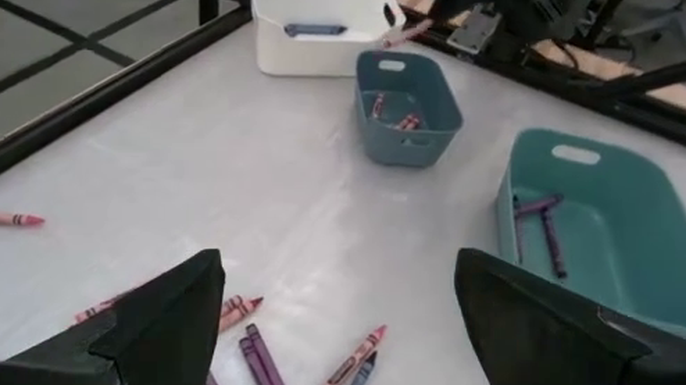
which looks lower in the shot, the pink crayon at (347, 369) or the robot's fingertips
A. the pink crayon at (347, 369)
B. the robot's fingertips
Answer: A.
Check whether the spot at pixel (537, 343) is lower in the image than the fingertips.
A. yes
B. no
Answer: A.
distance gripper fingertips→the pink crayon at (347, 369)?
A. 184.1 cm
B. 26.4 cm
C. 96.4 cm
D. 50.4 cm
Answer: B.
